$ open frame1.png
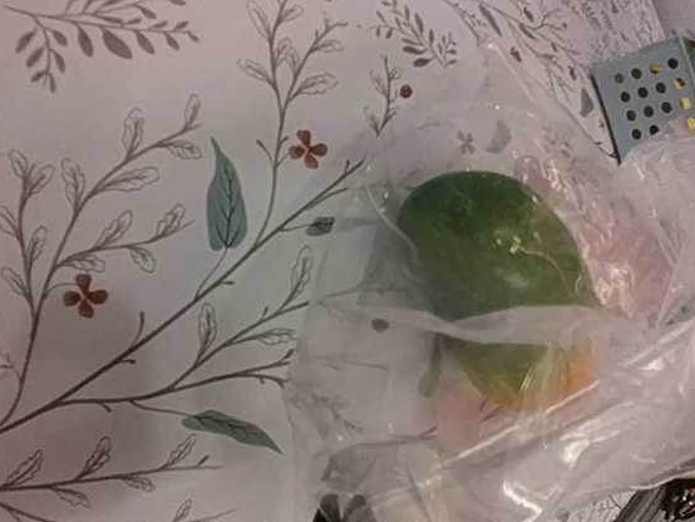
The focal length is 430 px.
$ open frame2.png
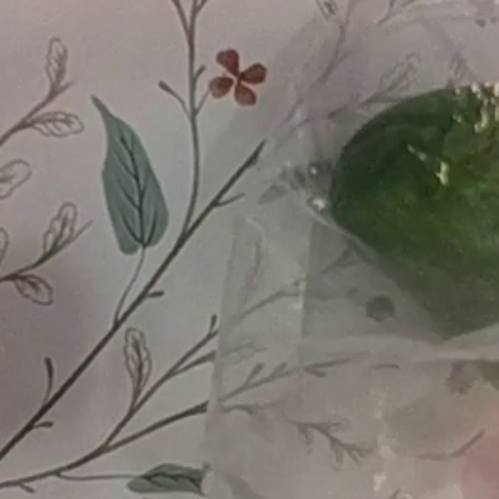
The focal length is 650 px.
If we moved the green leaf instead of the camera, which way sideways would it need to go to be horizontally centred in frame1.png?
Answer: right
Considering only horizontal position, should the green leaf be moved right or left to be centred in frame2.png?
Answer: right
